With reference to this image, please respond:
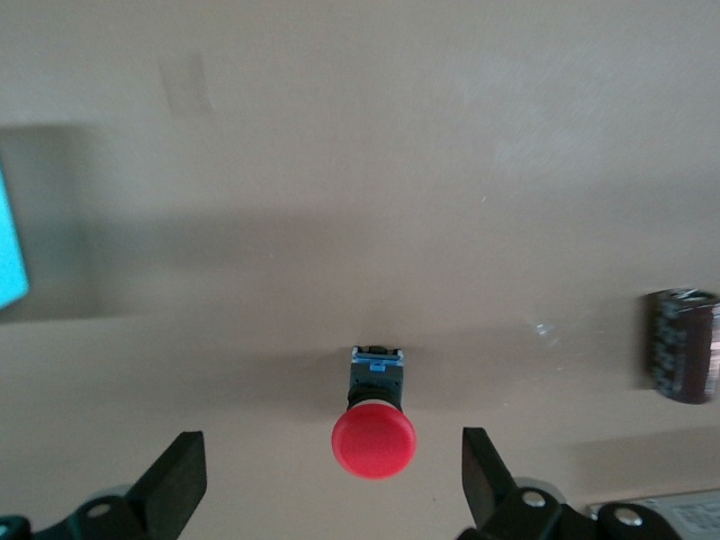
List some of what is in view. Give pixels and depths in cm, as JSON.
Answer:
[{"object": "red button", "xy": [374, 442], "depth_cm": 19.7}]

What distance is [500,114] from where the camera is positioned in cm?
23.5

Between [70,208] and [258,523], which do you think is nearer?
[70,208]

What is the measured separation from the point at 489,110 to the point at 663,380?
7.44 inches

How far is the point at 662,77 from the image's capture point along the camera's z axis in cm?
23.1

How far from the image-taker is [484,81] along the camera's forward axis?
231 millimetres

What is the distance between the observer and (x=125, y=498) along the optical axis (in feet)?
0.356

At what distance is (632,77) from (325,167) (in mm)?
172

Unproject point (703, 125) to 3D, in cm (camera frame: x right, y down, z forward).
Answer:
(18.7, -8.2, 23.7)

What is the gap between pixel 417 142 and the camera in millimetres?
237

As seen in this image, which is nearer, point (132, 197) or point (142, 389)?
point (132, 197)

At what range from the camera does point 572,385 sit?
272mm

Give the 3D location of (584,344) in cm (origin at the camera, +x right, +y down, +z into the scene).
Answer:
(13.6, 4.3, 26.6)

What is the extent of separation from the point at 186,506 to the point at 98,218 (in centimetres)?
17.9

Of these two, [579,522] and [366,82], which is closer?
[579,522]

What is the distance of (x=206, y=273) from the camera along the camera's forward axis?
0.829 ft

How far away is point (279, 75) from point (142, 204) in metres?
0.104

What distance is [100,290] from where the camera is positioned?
0.833 feet
